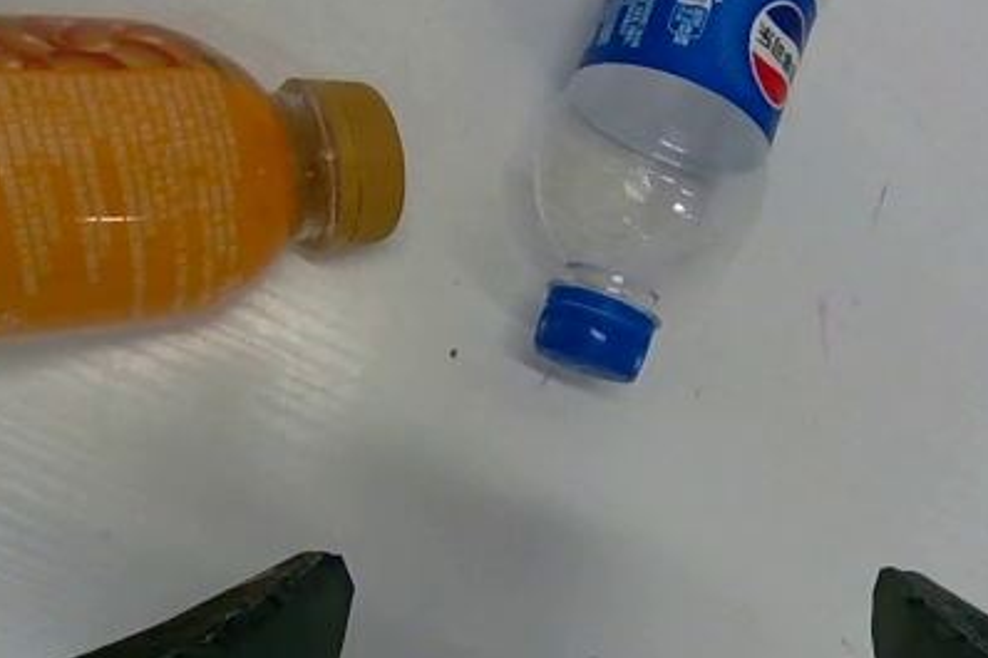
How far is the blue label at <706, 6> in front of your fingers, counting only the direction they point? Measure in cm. 16.0 cm.
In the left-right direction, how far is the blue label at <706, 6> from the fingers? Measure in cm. 2.0 cm right.
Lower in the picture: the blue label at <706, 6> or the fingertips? The fingertips.
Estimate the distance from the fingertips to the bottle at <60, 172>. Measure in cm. 12.9 cm.
